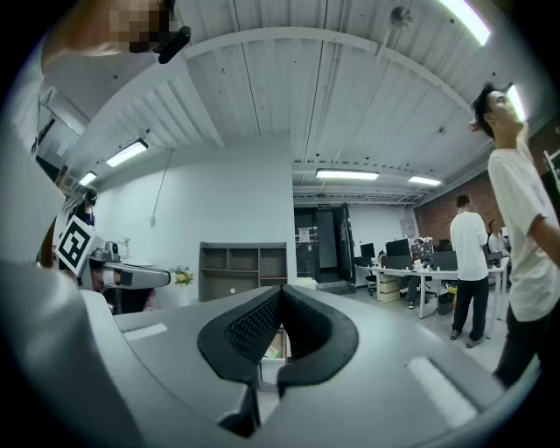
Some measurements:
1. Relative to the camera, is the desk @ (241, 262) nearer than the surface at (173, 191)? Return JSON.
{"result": true}
